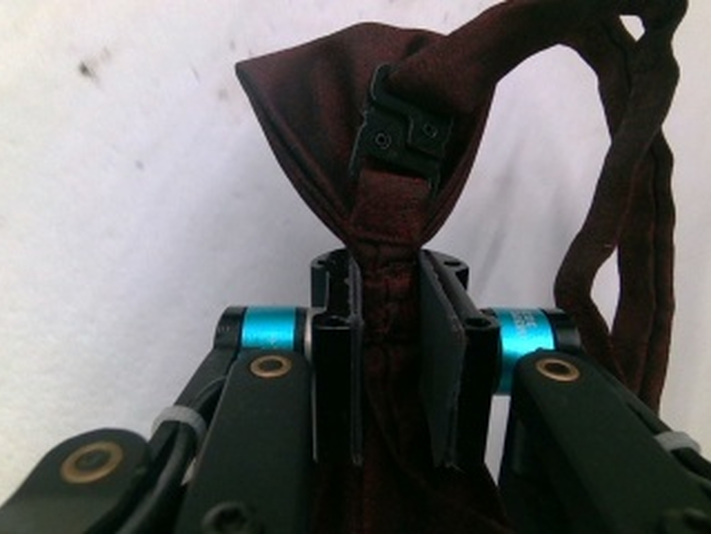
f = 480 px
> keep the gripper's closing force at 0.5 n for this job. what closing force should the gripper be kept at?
0.5 n
> how far away is the point at 349,199 from the camera in this shot
Give it in meters. Round it. Number only.
0.10
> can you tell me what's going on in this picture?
a robot gripper has its two black jaws on either side of a dark red bow tie lying on a white surface.
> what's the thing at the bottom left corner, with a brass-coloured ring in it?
a black gripper linkage arm
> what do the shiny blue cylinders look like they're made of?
shiny metal
> In this image, which is closer: the point at 254,290 or the spot seen at 632,223?
spot seen at 632,223
